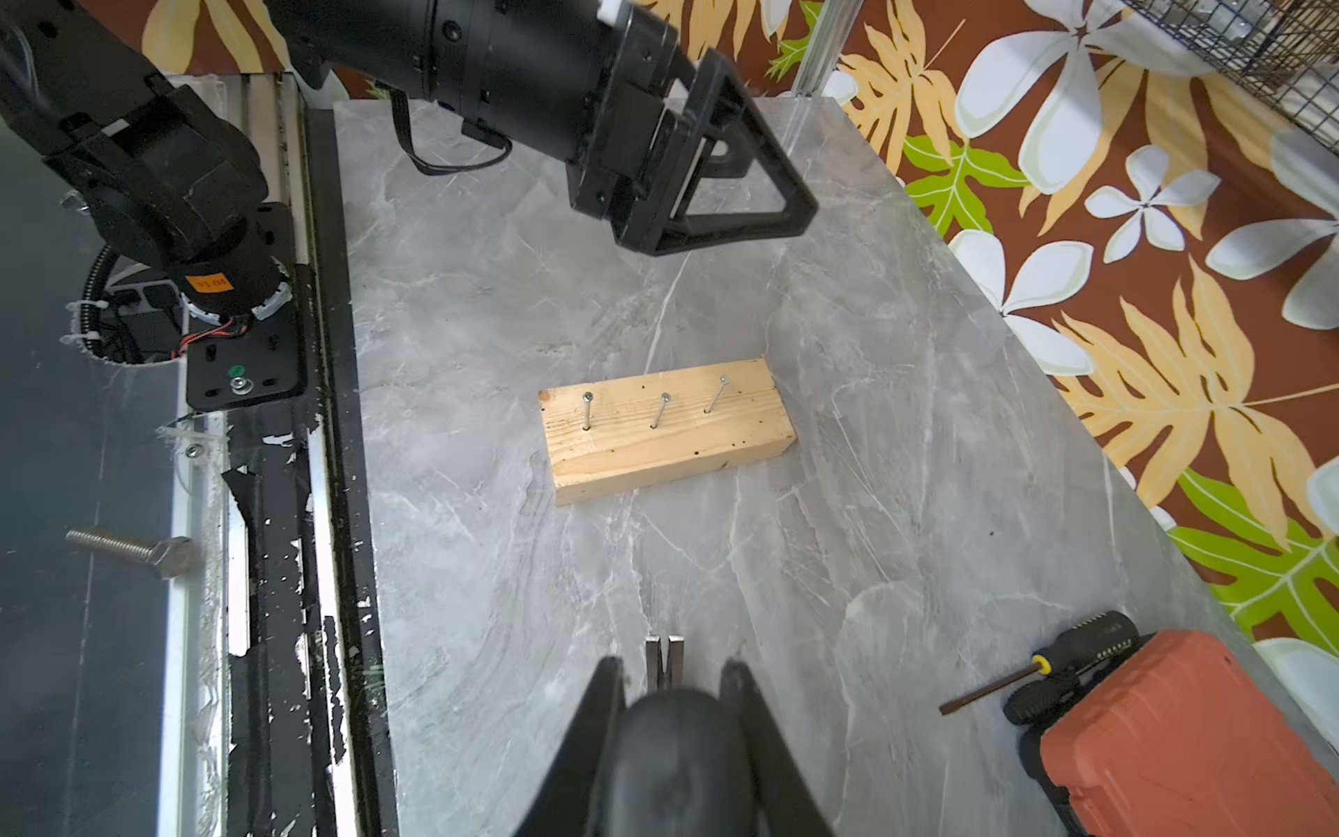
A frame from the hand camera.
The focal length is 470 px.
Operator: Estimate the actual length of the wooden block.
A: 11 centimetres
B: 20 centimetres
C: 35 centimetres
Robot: B
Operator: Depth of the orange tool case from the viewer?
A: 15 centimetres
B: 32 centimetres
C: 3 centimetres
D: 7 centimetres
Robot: B
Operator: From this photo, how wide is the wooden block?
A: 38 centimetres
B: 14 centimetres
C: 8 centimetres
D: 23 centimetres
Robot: C
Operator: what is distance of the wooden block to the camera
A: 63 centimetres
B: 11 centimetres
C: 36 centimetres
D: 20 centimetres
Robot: C
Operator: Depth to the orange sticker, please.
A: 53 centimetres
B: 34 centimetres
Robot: B
